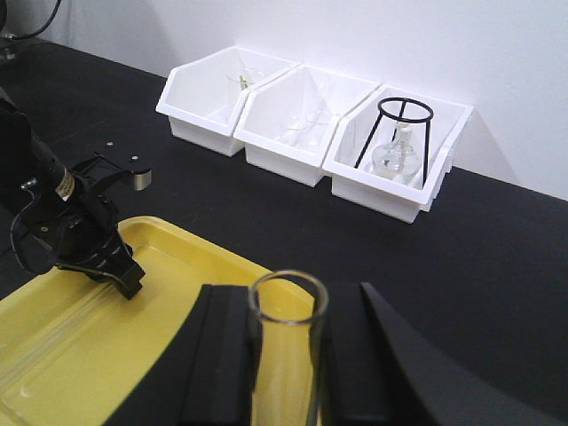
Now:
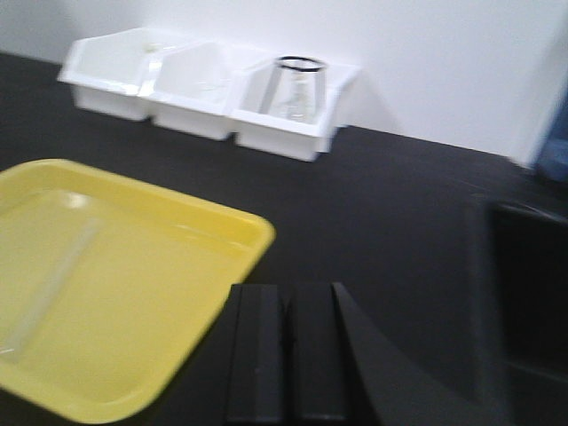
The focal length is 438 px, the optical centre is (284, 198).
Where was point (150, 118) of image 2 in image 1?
[240, 152]
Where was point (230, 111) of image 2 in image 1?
[325, 163]
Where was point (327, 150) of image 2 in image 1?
[430, 208]
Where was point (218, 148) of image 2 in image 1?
[310, 195]
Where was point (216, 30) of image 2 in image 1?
[313, 54]
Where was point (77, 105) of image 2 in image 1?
[170, 132]
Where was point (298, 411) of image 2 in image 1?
on the gripper
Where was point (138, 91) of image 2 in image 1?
[231, 131]
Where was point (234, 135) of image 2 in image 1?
[328, 180]
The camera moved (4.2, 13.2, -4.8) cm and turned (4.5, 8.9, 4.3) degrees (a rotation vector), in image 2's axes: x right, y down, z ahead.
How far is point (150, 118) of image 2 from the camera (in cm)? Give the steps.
Same point in image 1: (240, 152)
Lens distortion: small
Corrected for the turn = (240, 152) rotated by (-4.5, -8.9, -4.3) degrees = (168, 192)
Disparity in y = 192 - 118 = 74 px
Pixels from centre = 192 - 198 = -6 px
Depth = (focal length × move down - pixels from centre × move ahead) / disparity = (438 × 13.2 - (-6) × (-4.8)) / 74 = (5781.6 - 28.8) / 74 = 5752.8 / 74 = 77.7 cm
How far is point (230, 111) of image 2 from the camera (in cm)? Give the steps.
Same point in image 1: (325, 163)
Lens distortion: small
Corrected for the turn = (325, 163) rotated by (-4.5, -8.9, -4.3) degrees = (255, 197)
Disparity in y = 197 - 111 = 86 px
Pixels from centre = 197 - 198 = -1 px
Depth = (focal length × move down - pixels from centre × move ahead) / disparity = (438 × 13.2 - (-1) × (-4.8)) / 86 = (5781.6 - 4.8) / 86 = 5776.8 / 86 = 67.2 cm
